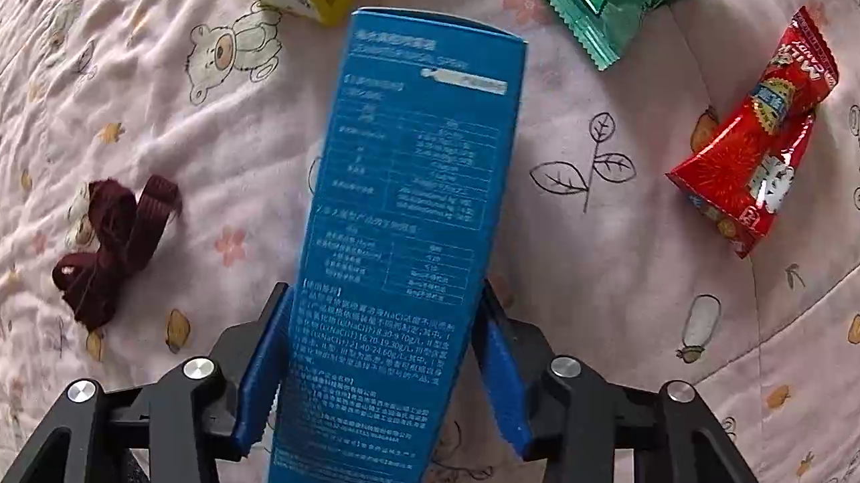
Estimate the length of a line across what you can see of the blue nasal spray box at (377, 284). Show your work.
True size: about 4.4 cm
Endpoints: (299, 268), (477, 306)
Apparent size = sqrt((477 - 299)^2 + (306 - 268)^2) = 182 px
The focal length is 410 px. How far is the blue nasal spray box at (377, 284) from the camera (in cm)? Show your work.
Depth = focal length * true size / apparent size = 410 * 4.4 / 182 = 9.9 cm
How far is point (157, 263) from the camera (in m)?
0.179
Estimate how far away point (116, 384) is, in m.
0.184
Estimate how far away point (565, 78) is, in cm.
13.8
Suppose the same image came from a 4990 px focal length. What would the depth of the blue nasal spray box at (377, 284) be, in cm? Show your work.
Depth = focal length * true size / apparent size = 4990 * 4.4 / 182 = 120.6 cm
